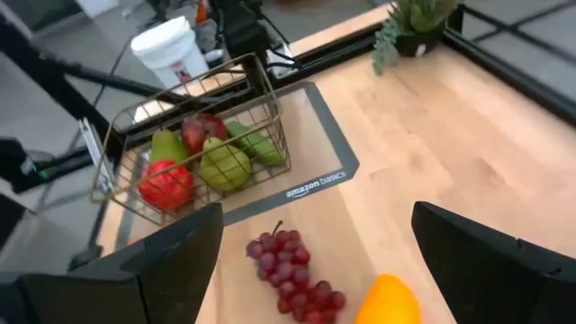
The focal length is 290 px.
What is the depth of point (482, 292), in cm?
7.2
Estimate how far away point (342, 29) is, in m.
0.717
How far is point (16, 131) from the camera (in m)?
3.100
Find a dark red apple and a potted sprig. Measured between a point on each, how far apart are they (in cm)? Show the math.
Dark red apple: pixel (202, 125), depth ≈ 49.3 cm
Potted sprig: pixel (409, 36), depth ≈ 51.5 cm
Difference in the image plane ≈ 39.5 cm
Depth difference = 51.5 − 49.3 = 2.2 cm
Total distance = √(difference in the image plane² + depth difference²) = √(39.5² + 2.2²) = 39.6 cm
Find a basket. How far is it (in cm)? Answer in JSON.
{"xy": [256, 113], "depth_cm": 59.8}
